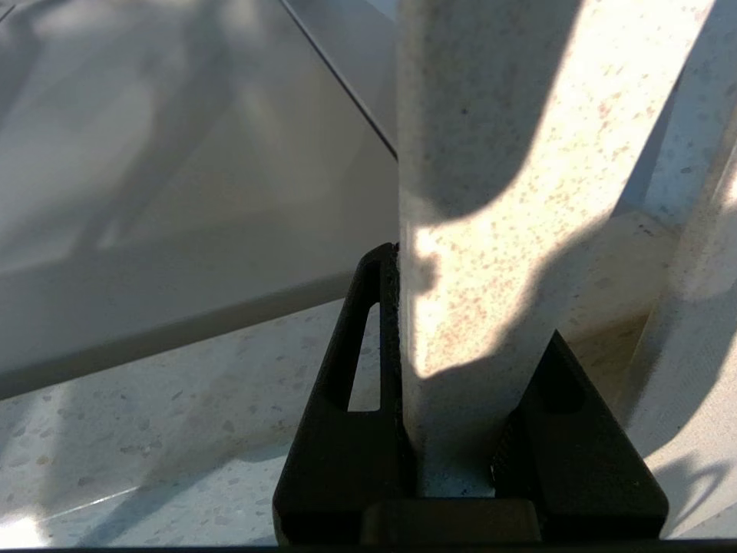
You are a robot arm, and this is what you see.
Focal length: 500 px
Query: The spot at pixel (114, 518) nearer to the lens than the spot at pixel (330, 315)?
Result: yes
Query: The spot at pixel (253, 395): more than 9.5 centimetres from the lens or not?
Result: yes
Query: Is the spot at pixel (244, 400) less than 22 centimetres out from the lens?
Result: yes
